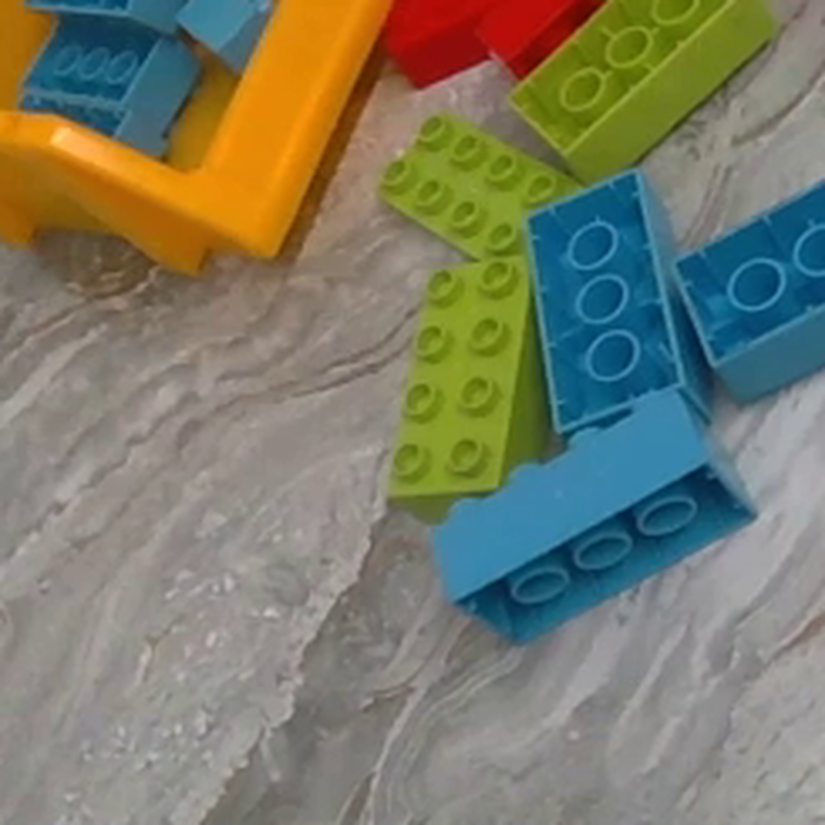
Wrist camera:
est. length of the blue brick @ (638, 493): 0.064 metres.
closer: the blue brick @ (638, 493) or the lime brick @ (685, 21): The blue brick.
